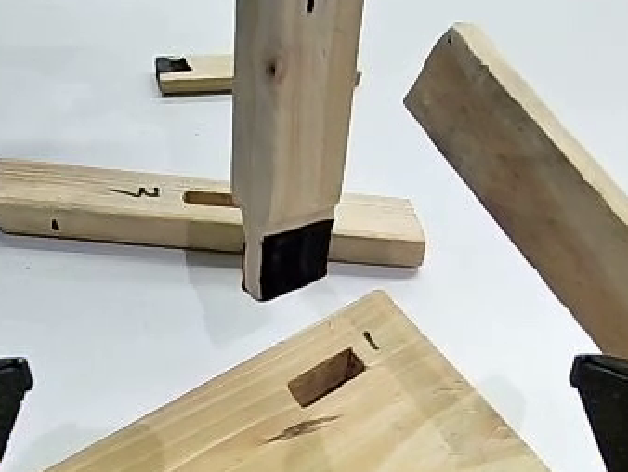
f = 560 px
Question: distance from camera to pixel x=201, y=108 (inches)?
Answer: 15.3 inches

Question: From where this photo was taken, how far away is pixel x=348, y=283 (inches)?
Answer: 12.0 inches

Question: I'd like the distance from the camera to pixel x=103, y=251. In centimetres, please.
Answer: 29.3 centimetres

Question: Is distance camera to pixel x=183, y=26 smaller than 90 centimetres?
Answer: yes

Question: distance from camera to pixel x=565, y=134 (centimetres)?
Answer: 15.6 centimetres

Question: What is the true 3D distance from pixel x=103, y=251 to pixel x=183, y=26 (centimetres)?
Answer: 22.2 centimetres

